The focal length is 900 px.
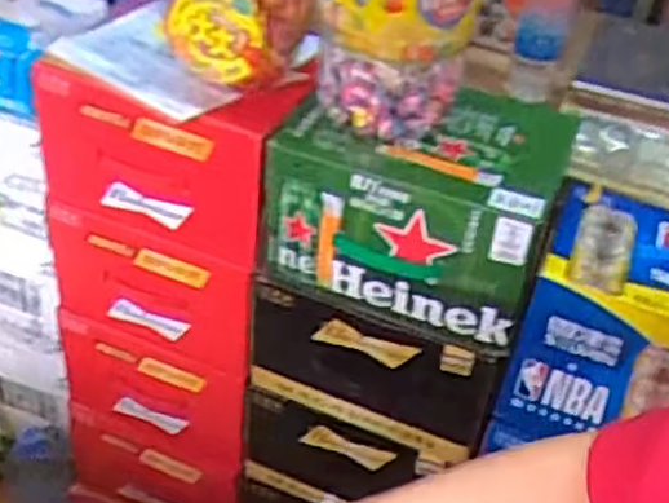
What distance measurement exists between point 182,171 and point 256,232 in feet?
0.34

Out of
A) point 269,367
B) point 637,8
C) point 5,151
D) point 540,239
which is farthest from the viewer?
point 637,8

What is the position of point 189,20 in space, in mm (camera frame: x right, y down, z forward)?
(-147, -234, 904)

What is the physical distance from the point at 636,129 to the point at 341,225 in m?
0.37

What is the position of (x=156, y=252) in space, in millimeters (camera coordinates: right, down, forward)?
(-204, 1, 1034)

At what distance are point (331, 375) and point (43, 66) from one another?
463 millimetres

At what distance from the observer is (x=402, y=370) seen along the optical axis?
0.97 meters

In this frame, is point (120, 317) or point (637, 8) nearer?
point (120, 317)

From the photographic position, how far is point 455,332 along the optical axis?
35.75 inches

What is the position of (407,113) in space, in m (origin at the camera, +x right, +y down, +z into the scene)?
(0.073, -0.138, 0.896)

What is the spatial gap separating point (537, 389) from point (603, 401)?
6.6 centimetres

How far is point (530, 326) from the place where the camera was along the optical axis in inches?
34.62

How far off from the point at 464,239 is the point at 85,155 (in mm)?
437

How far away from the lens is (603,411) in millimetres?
915

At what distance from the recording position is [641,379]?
0.87 metres

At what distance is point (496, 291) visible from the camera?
85.8 cm

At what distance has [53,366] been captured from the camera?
1.36 meters

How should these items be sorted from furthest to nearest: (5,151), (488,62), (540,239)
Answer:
(488,62) > (5,151) > (540,239)

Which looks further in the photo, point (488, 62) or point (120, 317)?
point (488, 62)

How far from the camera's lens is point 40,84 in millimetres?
990

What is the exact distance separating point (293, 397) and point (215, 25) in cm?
44.1

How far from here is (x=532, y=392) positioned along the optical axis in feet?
3.07

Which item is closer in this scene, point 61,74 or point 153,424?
point 61,74
